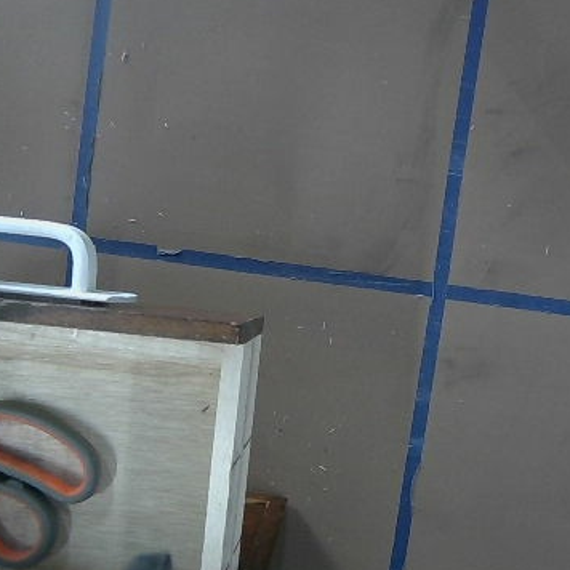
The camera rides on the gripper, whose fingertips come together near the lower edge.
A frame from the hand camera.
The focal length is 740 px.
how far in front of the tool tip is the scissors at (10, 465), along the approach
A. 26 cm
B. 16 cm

B

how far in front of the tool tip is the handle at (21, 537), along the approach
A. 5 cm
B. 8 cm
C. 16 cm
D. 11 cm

C

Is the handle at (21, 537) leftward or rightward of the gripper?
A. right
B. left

B

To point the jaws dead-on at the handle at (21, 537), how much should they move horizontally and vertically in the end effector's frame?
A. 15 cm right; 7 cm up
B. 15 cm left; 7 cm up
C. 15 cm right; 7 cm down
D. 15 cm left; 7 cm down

D

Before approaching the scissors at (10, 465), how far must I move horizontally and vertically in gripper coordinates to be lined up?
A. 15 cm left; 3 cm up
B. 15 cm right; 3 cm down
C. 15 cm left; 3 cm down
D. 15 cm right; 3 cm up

C

